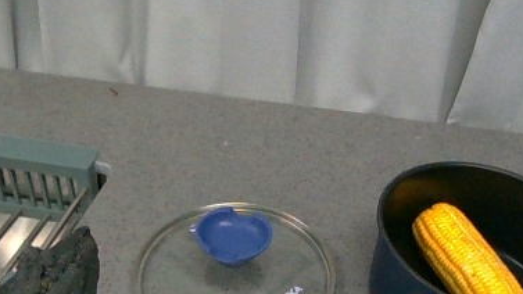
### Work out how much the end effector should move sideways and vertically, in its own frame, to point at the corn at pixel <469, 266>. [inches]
Go 5.4 in right and 8.5 in down.

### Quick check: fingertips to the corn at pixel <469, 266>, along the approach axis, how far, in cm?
23.4 cm or so.

